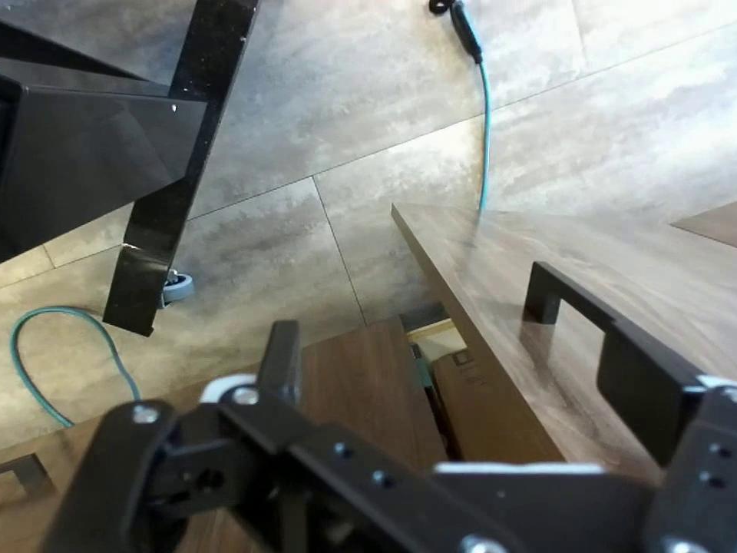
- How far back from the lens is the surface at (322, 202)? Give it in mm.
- 926 mm
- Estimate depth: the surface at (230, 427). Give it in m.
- 0.107 m
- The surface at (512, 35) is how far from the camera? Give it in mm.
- 879 mm
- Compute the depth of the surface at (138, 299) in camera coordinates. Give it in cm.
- 80.4 cm
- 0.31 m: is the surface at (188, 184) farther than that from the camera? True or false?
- true
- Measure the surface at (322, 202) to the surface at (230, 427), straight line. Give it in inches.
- 32.8 in
